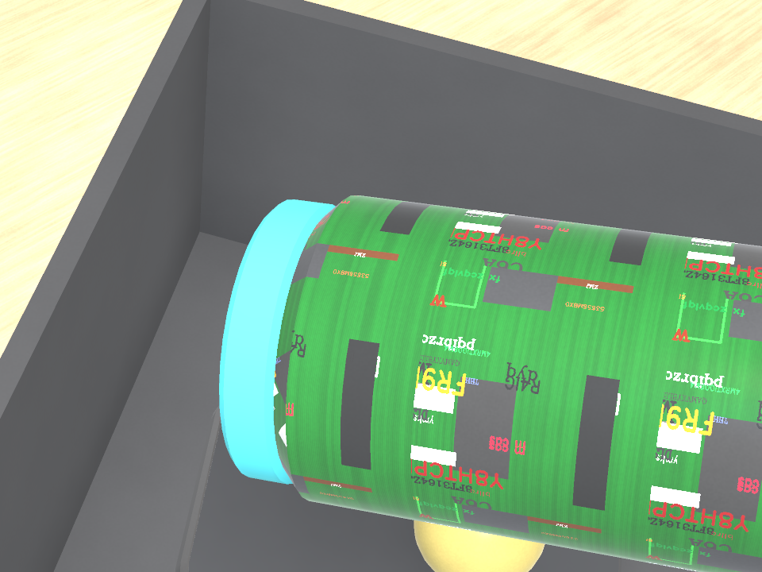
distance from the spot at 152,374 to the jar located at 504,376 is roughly 7.5 in
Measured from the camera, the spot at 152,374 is 19.7 in away.
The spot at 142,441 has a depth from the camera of 19.1 in.
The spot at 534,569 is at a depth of 17.9 in.
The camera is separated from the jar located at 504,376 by 13.6 in.
